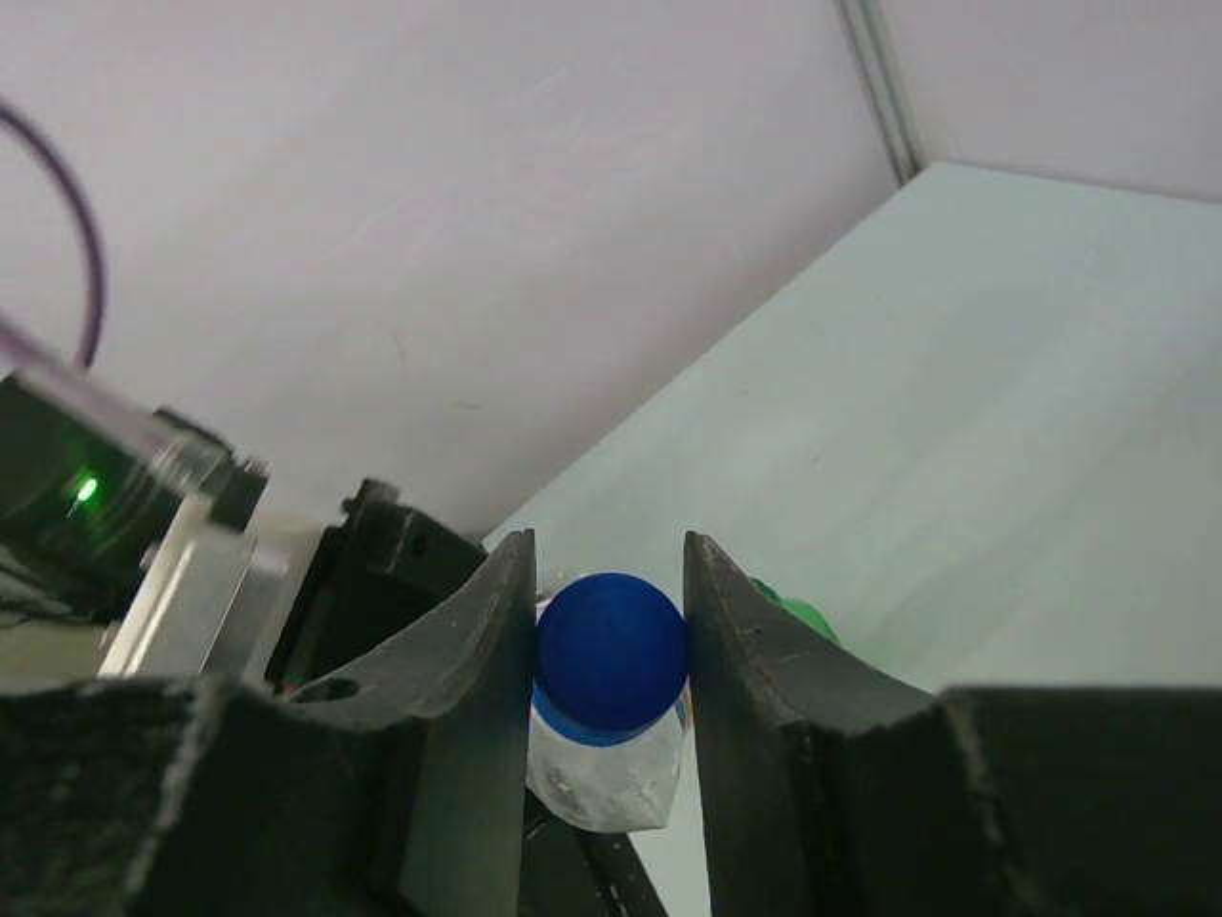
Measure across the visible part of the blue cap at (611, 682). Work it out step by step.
Physical size ≈ 3.0 cm
Opposite edges: (611, 574), (611, 742)
Apparent size = 742 - 574 = 168 px
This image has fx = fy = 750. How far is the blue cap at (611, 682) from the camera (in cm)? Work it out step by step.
Depth = focal length * physical size / apparent size = 750 * 3.0 / 168 = 13.4 cm
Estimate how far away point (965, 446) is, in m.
0.601
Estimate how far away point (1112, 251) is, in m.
0.651
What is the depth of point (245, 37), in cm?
61.6
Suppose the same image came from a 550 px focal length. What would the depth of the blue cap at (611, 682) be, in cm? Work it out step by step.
Depth = focal length * physical size / apparent size = 550 * 3.0 / 168 = 9.8 cm
